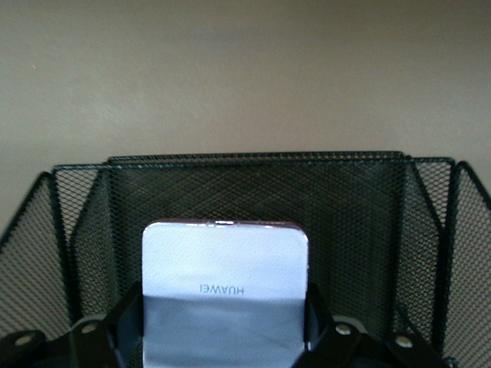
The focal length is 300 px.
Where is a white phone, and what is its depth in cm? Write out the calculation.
Position in the image: (224, 283)
Edges: (143, 294), (305, 294)
Apparent size = 305 - 143 = 162 px
True size: about 7.4 cm
Distance from the camera = focal length * true size / apparent size = 300 * 7.4 / 162 = 13.7 cm
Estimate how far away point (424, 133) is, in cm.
23.9
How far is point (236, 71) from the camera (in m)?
0.23
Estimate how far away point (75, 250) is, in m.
0.19
